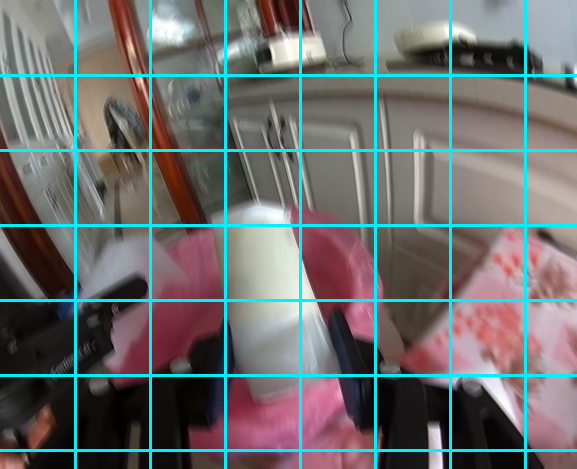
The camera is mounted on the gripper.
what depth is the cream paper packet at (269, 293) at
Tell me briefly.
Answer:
I'd estimate 11.0 centimeters.
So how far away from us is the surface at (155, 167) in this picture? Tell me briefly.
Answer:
Estimated at 216.3 centimeters.
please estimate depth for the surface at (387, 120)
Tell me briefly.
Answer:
45.6 centimeters.
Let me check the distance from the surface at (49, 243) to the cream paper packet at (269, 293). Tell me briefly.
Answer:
About 132.8 centimeters, straight-line.
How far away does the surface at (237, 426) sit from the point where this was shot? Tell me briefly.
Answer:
Roughly 12.9 centimeters from the viewpoint.
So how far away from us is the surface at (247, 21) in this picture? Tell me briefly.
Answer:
Roughly 106.3 centimeters from the viewpoint.
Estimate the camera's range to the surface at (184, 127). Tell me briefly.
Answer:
I'd estimate 112.6 centimeters.
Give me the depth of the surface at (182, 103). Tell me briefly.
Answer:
Looks like 107.7 centimeters.
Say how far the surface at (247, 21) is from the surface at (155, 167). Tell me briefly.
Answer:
152.2 centimeters
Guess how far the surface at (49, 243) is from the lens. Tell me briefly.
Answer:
It's 90.5 centimeters away.
